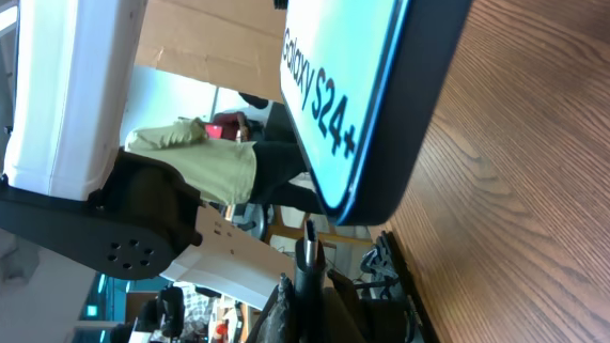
1. What's the range from the camera to the spot at pixel (40,159)?
23.1 centimetres
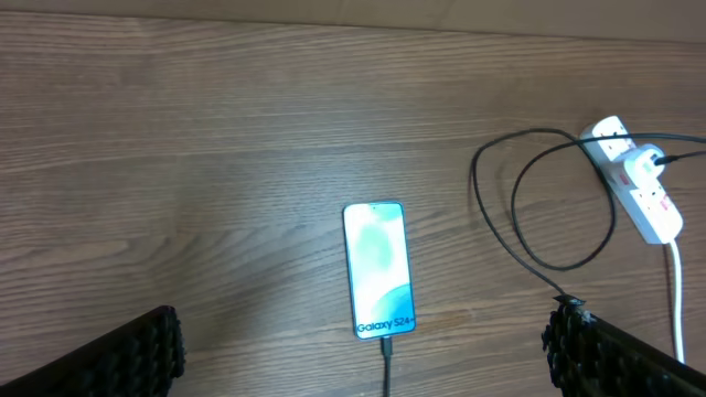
2. What's the range from the camera to the spot at pixel (354,373)?
41.5 centimetres
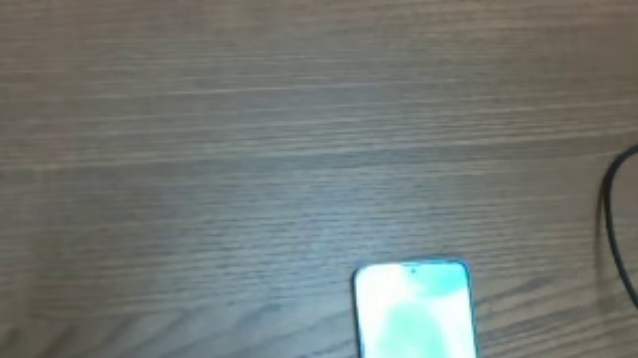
3. What's the range from the camera to the spot at pixel (598,269)?
46.4 centimetres
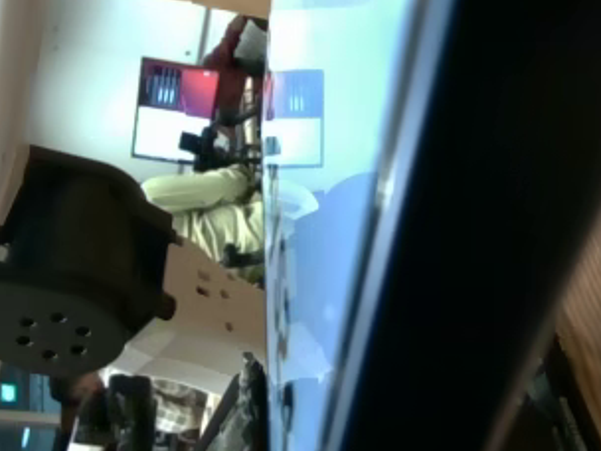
4. What's the range from the camera to the spot at pixel (54,337)?
29.6 centimetres
